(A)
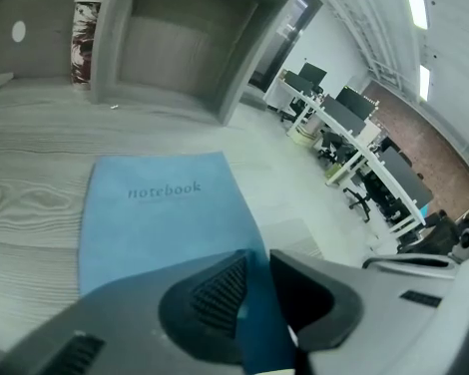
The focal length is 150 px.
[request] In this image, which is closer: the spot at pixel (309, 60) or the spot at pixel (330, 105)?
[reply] the spot at pixel (330, 105)
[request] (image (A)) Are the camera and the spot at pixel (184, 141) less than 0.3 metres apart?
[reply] yes
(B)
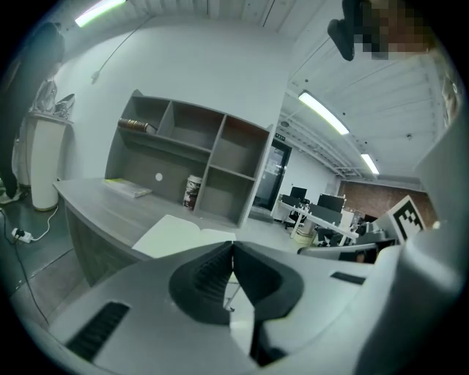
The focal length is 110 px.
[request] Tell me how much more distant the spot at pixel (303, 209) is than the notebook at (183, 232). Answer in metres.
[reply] about 2.14 metres
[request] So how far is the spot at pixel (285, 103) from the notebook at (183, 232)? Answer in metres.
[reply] about 2.74 metres
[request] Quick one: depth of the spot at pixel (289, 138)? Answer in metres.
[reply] about 3.03 metres
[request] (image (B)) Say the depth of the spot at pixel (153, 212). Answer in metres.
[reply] about 0.41 metres
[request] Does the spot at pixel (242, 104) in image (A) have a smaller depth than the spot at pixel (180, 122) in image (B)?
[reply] no
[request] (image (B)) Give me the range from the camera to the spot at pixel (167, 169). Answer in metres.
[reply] about 0.61 metres
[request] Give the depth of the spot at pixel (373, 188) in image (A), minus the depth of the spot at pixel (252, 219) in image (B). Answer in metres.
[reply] -1.28 metres
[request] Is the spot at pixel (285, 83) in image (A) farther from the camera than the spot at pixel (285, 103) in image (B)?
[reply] yes
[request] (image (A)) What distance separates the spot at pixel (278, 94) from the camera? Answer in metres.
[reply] about 2.84 metres
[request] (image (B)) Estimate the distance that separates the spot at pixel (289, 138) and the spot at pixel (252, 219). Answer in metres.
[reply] about 2.72 metres
